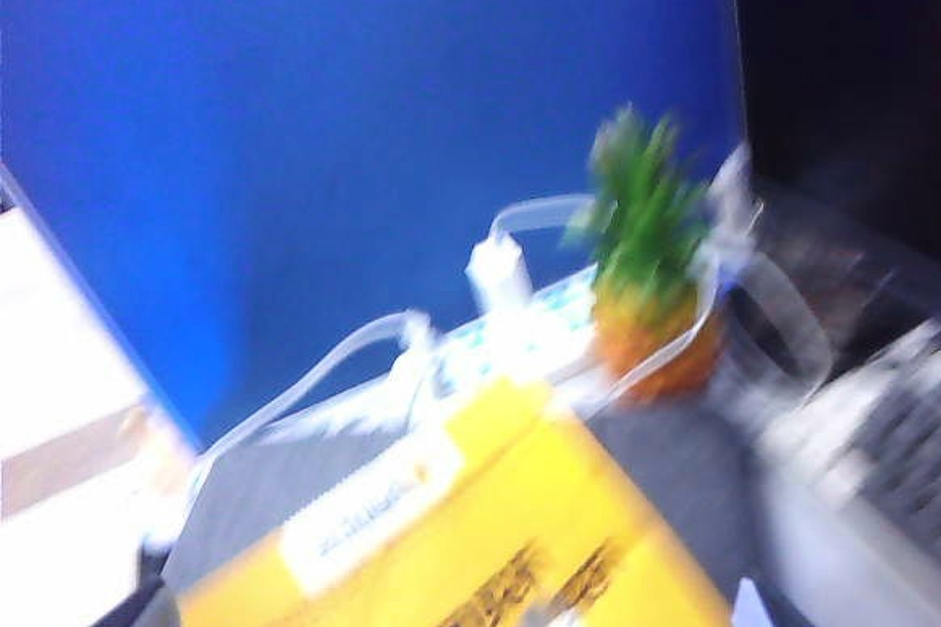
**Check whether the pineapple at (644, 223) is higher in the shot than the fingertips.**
Yes.

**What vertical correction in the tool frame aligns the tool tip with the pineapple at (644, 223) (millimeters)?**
Shift 135 millimeters down.

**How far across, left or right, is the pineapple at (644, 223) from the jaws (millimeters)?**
81 millimeters right, roughly.

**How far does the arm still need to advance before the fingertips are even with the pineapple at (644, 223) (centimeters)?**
Around 39.6 centimeters to go.

